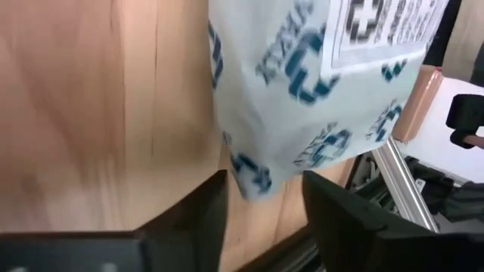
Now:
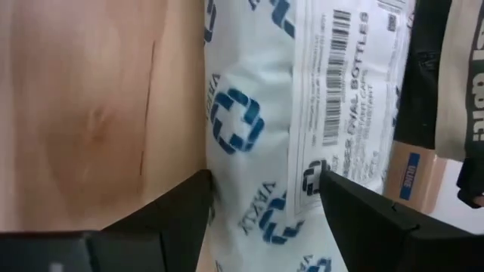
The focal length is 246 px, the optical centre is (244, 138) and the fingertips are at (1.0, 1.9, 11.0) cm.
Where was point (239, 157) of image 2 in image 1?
out of view
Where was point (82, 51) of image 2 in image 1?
out of view
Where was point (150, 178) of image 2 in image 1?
[131, 23]
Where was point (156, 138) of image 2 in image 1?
out of view
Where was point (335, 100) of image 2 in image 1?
out of view
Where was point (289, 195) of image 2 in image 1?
[328, 33]
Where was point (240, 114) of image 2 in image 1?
out of view
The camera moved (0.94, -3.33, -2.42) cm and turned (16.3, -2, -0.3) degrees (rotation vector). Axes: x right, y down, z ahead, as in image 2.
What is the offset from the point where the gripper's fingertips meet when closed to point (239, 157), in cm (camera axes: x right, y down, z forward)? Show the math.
Same point in image 1: out of view, so can't triangulate
Depth by eye ≈ 9.4 cm
Right of the camera = (x - centre x) * depth / focal length = (239 - 244) * 9.4 / 246 = -0.2 cm
Down from the camera = (y - centre y) * depth / focal length = (157 - 138) * 9.4 / 246 = 0.7 cm
From the fingertips = (right, down, depth) - fingertips = (-0.2, 0.7, 9.4) - (1.0, 1.9, 11.0) = (-1.2, -1.2, -1.6) cm
Would the fingertips close on that exact spot? maybe
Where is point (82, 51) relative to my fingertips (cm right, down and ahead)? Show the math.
Same point in image 1: out of view, so can't triangulate
Depth by eye ≈ 9.0 cm
Right of the camera = (x - centre x) * depth / focal length = (82 - 244) * 9.0 / 246 = -5.9 cm
Down from the camera = (y - centre y) * depth / focal length = (51 - 138) * 9.0 / 246 = -3.2 cm
From the fingertips = (right, down, depth) - fingertips = (-5.9, -3.2, 9.0) - (1.0, 1.9, 11.0) = (-6.9, -5.1, -2.0) cm
Would the fingertips close on that exact spot? no
